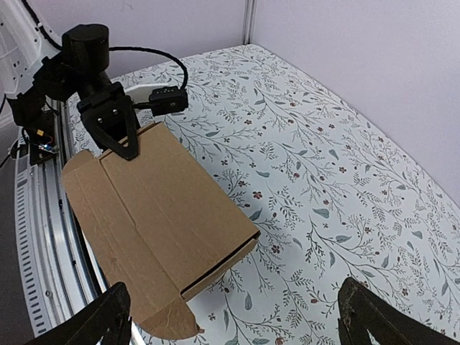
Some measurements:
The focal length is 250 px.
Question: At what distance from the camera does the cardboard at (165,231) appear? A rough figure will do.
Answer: 0.22 m.

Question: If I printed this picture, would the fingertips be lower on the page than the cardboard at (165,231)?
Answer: Yes.

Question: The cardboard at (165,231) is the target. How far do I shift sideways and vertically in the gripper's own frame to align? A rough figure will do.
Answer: 0.06 m left / 0.05 m down.

